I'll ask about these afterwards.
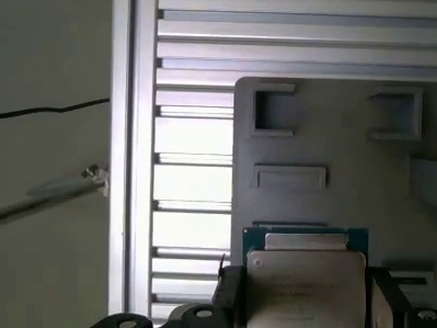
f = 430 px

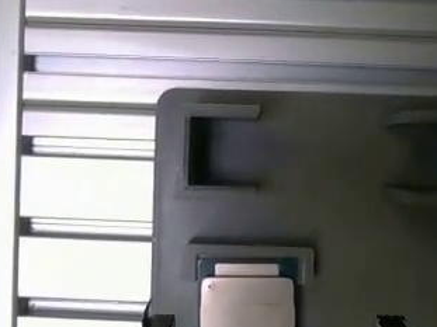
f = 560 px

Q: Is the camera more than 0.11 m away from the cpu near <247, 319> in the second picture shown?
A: Yes.
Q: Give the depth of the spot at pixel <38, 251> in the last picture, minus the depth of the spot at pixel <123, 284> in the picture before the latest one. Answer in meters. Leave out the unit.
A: -0.107
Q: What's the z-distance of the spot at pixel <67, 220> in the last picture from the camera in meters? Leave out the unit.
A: 0.273
